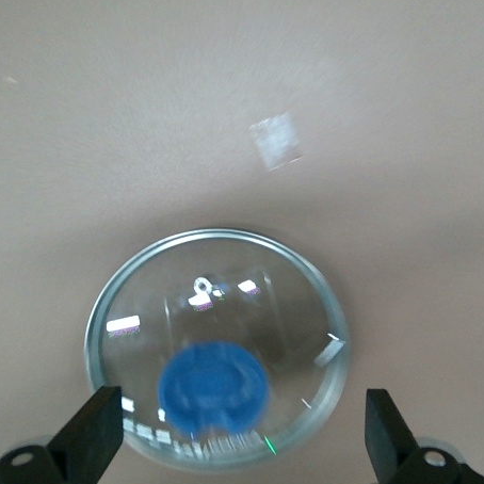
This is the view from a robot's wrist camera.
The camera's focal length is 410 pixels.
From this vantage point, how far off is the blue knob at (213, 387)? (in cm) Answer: Its depth is about 24.6cm.
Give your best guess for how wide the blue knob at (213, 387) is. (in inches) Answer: roughly 2.6in
